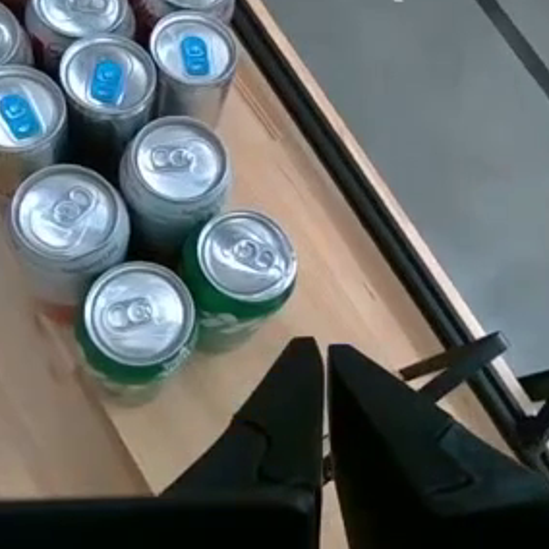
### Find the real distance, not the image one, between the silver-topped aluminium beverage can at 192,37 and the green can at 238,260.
13.8 centimeters.

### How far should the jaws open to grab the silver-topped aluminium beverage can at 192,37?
4.7 centimeters.

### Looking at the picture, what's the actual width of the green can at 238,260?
6.0 centimeters.

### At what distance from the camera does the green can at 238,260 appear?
34.0 centimeters.

